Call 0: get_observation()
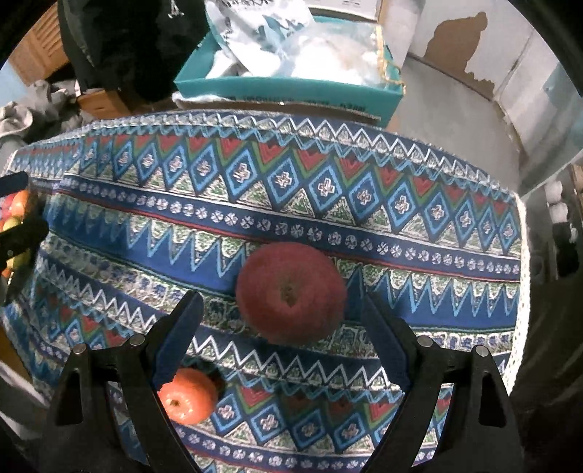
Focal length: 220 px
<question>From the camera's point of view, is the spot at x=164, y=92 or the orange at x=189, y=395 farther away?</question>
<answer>the spot at x=164, y=92</answer>
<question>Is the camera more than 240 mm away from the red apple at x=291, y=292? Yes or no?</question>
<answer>no</answer>
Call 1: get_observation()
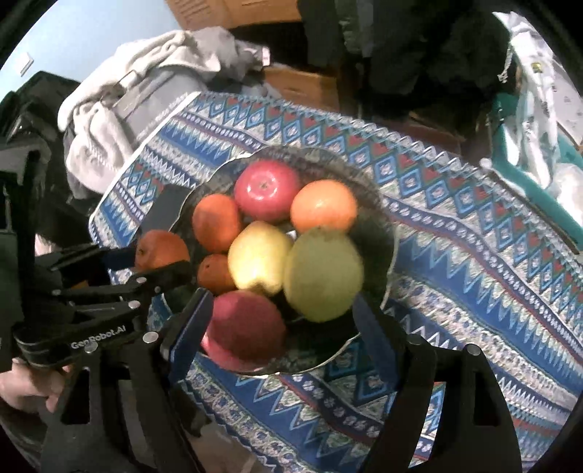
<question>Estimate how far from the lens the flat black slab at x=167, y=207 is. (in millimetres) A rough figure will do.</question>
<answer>approx. 316 mm</answer>
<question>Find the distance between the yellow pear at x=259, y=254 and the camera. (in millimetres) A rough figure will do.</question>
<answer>approx. 195 mm</answer>
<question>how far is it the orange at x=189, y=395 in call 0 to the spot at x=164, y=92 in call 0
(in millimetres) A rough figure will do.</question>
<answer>approx. 822 mm</answer>
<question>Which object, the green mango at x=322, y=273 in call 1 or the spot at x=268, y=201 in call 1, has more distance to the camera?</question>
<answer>the spot at x=268, y=201 in call 1</answer>
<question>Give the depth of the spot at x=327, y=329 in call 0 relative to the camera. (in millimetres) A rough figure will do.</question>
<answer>approx. 121 mm</answer>
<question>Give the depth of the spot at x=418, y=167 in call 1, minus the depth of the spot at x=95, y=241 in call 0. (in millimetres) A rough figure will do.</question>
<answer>52 mm</answer>
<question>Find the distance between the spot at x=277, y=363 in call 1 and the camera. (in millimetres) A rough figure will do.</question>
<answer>approx. 154 mm</answer>
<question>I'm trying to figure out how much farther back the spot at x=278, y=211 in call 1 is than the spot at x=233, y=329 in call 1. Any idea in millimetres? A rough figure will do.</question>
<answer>approx. 80 mm</answer>
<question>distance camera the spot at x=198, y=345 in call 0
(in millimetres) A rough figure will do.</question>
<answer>approx. 161 mm</answer>
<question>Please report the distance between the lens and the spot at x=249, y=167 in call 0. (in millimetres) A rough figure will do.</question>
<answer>approx. 188 mm</answer>
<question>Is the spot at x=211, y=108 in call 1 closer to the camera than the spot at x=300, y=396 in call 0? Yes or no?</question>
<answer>no</answer>
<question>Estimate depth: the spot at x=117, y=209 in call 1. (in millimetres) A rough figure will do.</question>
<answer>approx. 358 mm</answer>
